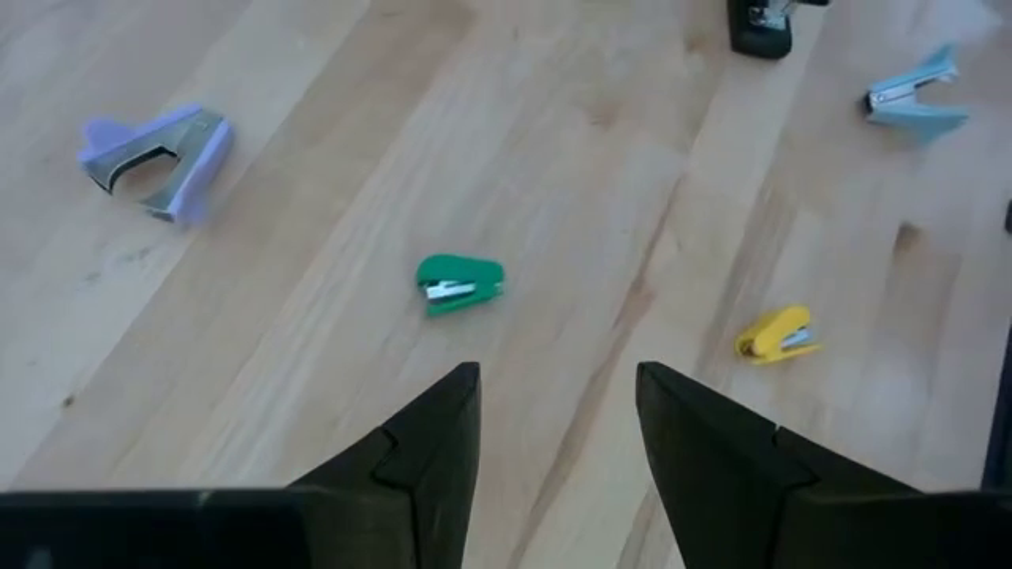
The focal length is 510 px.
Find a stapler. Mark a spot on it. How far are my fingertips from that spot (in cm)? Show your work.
Where the fingertips would meet: pixel (557, 379), depth ≈ 11.0 cm
Stapler: pixel (775, 340), depth ≈ 25.6 cm
Forward = object depth − fingertip depth = 25.6 − 11.0 = 14.6 cm
Right of the fingertips ≈ 12.3 cm
Down from the fingertips ≈ 0.6 cm
Total distance = √(forward² + right² + down²) = √(14.6² + 12.3² + 0.6²) = 19.1 cm
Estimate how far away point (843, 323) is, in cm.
28.7
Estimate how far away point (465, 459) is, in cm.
8.5
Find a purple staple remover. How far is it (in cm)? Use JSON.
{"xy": [187, 135], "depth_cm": 21.7}
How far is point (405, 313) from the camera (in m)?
0.23
